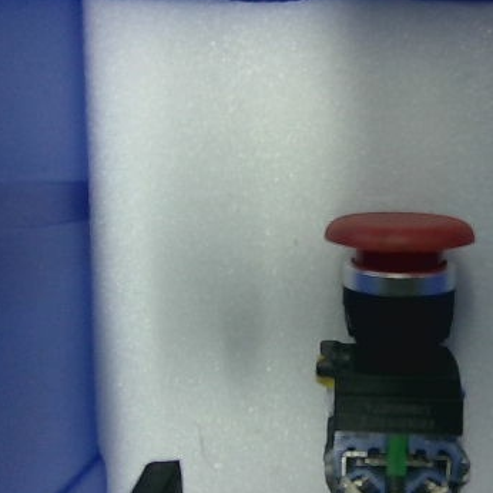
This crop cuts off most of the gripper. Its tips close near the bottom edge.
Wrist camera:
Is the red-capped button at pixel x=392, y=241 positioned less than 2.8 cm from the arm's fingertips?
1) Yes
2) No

2)

